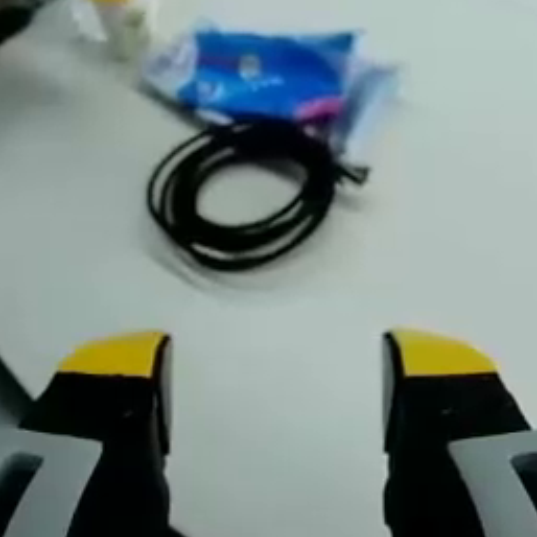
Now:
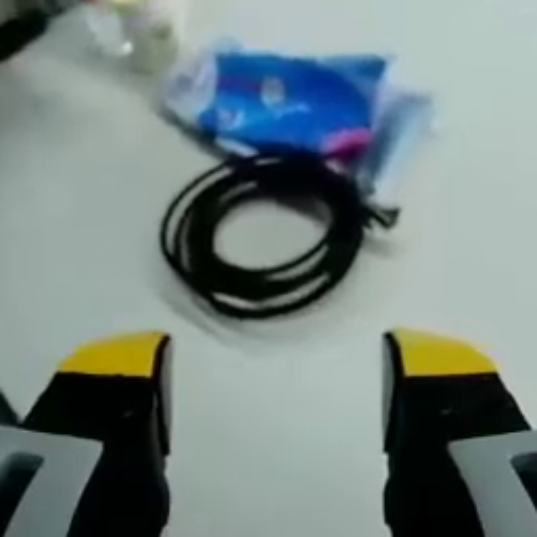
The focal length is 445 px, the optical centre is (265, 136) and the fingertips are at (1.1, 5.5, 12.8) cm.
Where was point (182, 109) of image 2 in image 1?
[163, 84]
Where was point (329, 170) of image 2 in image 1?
[303, 134]
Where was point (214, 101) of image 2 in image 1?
[194, 76]
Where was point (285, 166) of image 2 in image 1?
[259, 131]
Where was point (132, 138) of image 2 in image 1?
[115, 114]
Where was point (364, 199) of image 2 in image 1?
[336, 159]
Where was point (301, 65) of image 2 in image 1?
[279, 43]
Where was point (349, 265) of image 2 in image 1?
[322, 219]
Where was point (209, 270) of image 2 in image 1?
[192, 227]
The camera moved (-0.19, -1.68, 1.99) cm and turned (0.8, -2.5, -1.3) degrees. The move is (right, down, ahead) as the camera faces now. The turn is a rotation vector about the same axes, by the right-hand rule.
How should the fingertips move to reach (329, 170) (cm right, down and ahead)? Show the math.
In image 1: (303, 134)
Lens distortion: small
Corrected for the turn = (303, 134) rotated by (-0.8, 2.5, 1.3) degrees = (323, 141)
Shift in y = 141 - 170 = -29 px
Pixels from centre = 141 - 136 = 5 px
Depth = (focal length * move down - pixels from centre * move ahead) / shift = (445 * (-1.68) - 5 * 1.99) / (-29) = (-747.6 - 9.95) / (-29) = -757.55 / (-29) = 26.1 cm
Right of the camera = (x - centre x) * depth / focal length = (329 - 265) * 26.1 / 445 = 3.8 cm
Down from the camera = (y - centre y) * depth / focal length = (170 - 136) * 26.1 / 445 = 2.0 cm
From the fingertips = (right, down, depth) - fingertips = (3.8, 2.0, 26.1) - (1.1, 5.5, 12.8) = (2.7, -3.5, 13.3) cm
Would closing now pinch that exact spot? no
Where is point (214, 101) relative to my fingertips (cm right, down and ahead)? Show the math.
In image 1: (194, 76)
Lens distortion: small
Corrected for the turn = (194, 76) rotated by (-0.8, 2.5, 1.3) degrees = (215, 81)
Shift in y = 81 - 101 = -20 px
Pixels from centre = 81 - 136 = -55 px
Depth = (focal length * move down - pixels from centre * move ahead) / shift = (445 * (-1.68) - (-55) * 1.99) / (-20) = (-747.6 - (-109.45)) / (-20) = -638.15 / (-20) = 31.9 cm
Right of the camera = (x - centre x) * depth / focal length = (214 - 265) * 31.9 / 445 = -3.7 cm
Down from the camera = (y - centre y) * depth / focal length = (101 - 136) * 31.9 / 445 = -2.5 cm
From the fingertips = (right, down, depth) - fingertips = (-3.7, -2.5, 31.9) - (1.1, 5.5, 12.8) = (-4.8, -8.0, 19.1) cm
Would closing now pinch that exact spot? no
